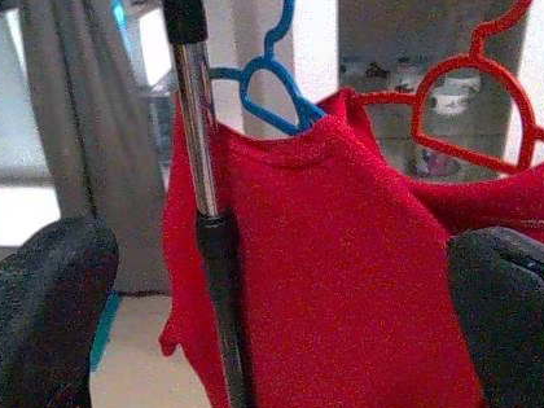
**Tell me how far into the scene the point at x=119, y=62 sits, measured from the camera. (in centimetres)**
97.6cm

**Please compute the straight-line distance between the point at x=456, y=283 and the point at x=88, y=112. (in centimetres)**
100.5cm

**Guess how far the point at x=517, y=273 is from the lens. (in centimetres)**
8.2cm

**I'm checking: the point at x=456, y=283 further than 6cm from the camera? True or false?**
true

